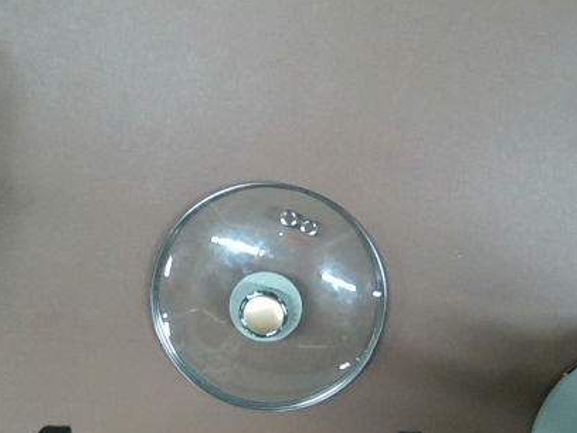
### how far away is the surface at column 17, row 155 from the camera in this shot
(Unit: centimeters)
55.2 cm

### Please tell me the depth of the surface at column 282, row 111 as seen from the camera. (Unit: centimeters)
54.3 cm

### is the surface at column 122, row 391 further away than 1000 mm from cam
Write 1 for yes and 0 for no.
0

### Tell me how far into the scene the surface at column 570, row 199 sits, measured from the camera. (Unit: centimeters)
54.8 cm

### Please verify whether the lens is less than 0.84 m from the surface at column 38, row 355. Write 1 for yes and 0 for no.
1

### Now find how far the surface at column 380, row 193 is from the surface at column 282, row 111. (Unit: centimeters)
12.5 cm

